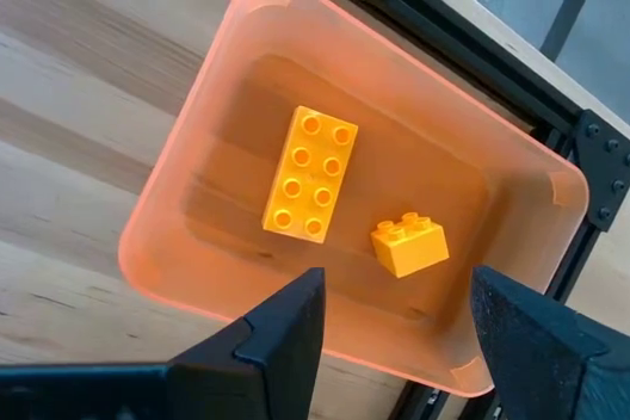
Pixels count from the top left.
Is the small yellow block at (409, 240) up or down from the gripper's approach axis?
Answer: down
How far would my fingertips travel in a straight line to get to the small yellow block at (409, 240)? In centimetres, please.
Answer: 9.7
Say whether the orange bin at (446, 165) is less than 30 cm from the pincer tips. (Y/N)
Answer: Y
